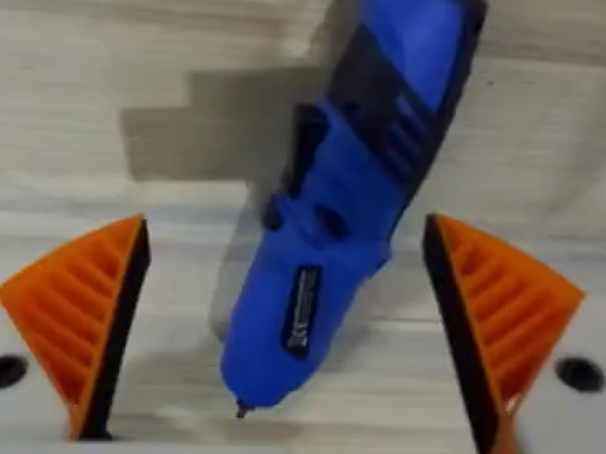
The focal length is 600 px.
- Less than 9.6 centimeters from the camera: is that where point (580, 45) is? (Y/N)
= N
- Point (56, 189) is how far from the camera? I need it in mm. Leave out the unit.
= 253
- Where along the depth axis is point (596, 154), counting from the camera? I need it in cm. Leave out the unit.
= 25.9
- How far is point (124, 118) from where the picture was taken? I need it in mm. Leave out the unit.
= 237
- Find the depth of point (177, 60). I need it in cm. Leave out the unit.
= 22.5
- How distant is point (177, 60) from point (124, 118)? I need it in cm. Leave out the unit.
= 3.3
